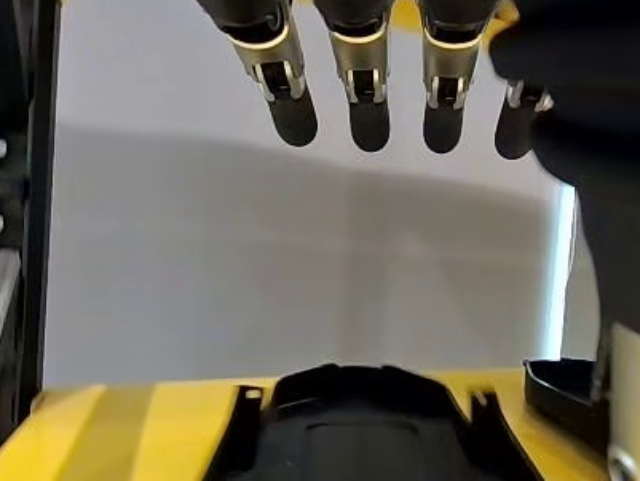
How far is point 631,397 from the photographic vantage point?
0.231ft

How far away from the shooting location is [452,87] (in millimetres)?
181

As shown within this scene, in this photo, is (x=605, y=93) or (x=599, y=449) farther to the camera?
(x=599, y=449)

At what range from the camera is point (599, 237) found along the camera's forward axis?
0.214ft

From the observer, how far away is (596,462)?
19.4cm

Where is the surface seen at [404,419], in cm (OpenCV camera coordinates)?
(3.6, 7.7, 20.6)

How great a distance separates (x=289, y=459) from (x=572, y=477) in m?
0.113

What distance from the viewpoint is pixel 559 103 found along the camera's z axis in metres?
0.062

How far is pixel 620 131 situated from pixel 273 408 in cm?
18.7

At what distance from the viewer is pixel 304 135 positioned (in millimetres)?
192

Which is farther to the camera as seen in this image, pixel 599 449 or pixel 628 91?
pixel 599 449

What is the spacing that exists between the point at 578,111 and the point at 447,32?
10.7cm

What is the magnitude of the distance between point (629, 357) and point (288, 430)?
155 mm

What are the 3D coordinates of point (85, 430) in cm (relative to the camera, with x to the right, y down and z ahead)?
(-8.9, 7.4, 20.3)

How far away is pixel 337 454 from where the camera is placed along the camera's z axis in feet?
0.608

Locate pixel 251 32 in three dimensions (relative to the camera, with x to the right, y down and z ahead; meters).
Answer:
(-0.017, -0.053, 0.138)

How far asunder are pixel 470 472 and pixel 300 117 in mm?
144

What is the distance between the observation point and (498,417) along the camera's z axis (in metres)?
0.201

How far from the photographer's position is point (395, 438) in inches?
7.69

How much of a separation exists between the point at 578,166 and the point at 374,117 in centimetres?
14.8
